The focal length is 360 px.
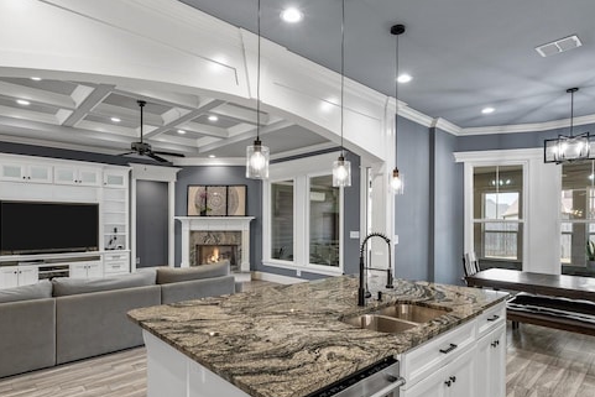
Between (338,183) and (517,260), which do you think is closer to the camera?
(338,183)

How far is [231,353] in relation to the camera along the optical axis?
139cm

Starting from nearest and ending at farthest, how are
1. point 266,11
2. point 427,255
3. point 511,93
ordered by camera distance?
point 266,11, point 511,93, point 427,255

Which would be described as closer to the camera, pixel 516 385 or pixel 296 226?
pixel 516 385

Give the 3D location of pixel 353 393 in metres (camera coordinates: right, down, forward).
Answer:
(0.20, 0.70, 1.24)

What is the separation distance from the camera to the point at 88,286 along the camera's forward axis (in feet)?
11.9

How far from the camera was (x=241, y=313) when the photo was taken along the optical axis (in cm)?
199

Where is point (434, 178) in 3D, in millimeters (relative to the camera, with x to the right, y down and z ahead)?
(2175, -300, 5698)

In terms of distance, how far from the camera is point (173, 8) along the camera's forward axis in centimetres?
278

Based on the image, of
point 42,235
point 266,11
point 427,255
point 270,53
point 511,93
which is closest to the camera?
point 266,11

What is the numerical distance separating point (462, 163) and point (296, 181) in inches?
124

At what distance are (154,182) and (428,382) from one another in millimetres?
8025

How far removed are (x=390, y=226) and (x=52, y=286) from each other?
150 inches

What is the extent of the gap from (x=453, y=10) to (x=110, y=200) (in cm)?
701

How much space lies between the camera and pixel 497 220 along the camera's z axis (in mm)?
6121

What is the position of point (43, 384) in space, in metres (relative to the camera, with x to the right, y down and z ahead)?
(-2.15, 1.58, 3.06)

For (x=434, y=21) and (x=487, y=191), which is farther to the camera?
(x=487, y=191)

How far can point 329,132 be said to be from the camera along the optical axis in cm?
412

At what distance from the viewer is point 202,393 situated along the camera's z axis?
1.42 meters

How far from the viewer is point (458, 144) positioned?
20.8 feet

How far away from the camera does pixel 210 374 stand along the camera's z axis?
4.53 feet

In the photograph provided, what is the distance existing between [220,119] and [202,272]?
2641mm

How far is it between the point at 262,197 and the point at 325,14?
567 centimetres
